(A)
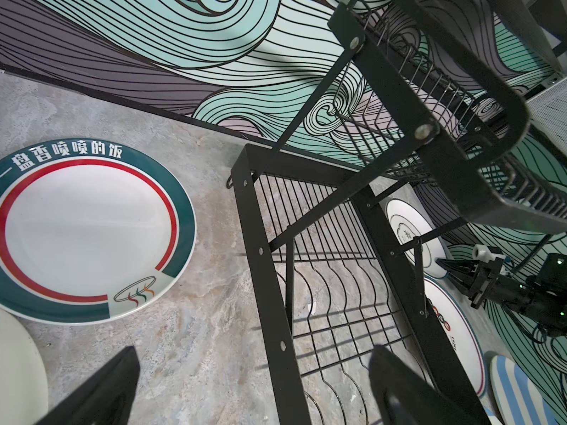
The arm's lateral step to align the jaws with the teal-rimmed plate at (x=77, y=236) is 17.9 centimeters left.
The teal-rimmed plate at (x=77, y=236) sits 24.2 centimeters from the camera.
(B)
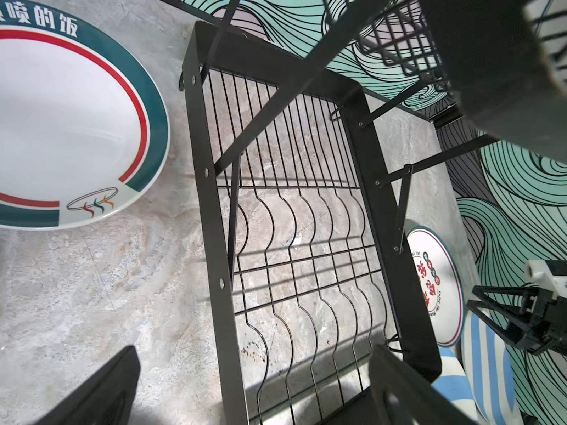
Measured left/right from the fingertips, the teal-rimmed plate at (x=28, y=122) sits 19.5 centimeters left.
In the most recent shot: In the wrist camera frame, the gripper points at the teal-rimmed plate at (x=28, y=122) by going up.
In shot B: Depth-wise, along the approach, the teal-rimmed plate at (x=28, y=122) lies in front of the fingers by 15.6 centimeters.
